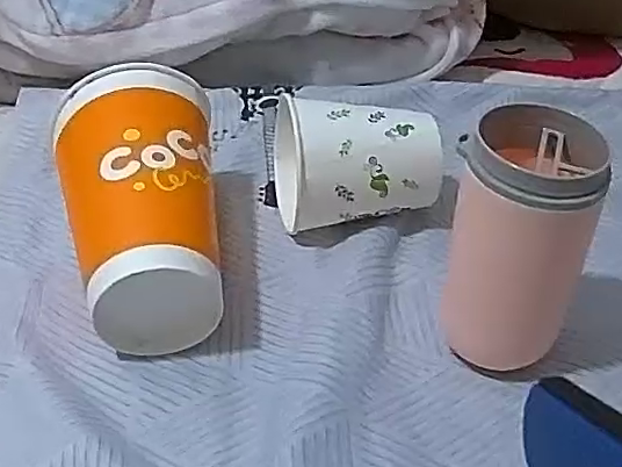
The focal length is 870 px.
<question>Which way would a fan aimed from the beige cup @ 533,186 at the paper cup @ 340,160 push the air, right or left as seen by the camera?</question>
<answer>left</answer>
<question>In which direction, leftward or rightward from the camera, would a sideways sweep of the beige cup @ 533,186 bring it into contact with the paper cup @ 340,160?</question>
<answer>leftward</answer>
